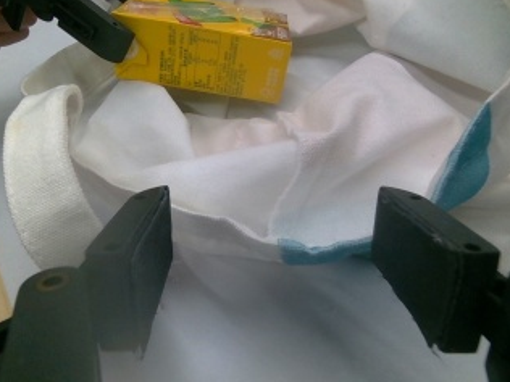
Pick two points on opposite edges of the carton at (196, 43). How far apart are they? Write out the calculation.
Actual size ≈ 9.3 cm
Edge pixels: (132, 33), (288, 58)
Size in the image = √((288 - 132)² + (58 - 33)²) = 158 px
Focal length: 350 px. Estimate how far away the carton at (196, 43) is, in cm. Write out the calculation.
Depth = focal length × actual size / size in the image = 350 × 9.3 / 158 = 20.6 cm
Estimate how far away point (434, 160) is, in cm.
16.6
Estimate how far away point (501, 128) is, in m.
0.126
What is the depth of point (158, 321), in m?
0.161
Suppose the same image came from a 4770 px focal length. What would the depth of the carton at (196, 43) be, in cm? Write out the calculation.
Depth = focal length × actual size / size in the image = 4770 × 9.3 / 158 = 280.8 cm
